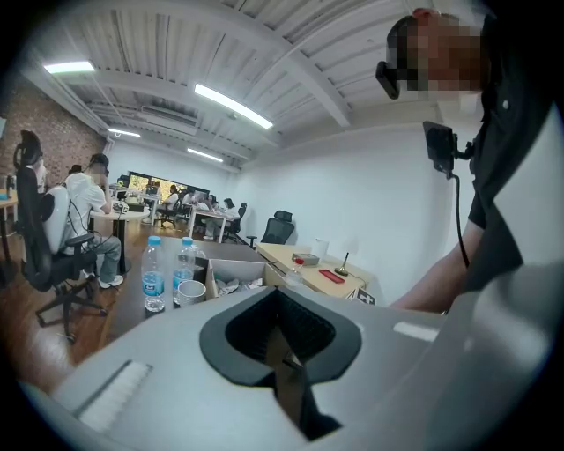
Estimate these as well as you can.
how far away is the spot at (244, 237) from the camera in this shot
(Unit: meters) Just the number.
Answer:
3.6
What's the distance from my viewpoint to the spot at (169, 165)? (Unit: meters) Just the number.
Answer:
3.5
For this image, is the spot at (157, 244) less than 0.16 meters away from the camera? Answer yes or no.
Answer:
no
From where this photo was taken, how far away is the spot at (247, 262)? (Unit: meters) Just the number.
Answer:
0.5
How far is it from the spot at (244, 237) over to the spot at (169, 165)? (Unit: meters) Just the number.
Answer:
3.6
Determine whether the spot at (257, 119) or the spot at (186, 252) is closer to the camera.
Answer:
spot at (186, 252)
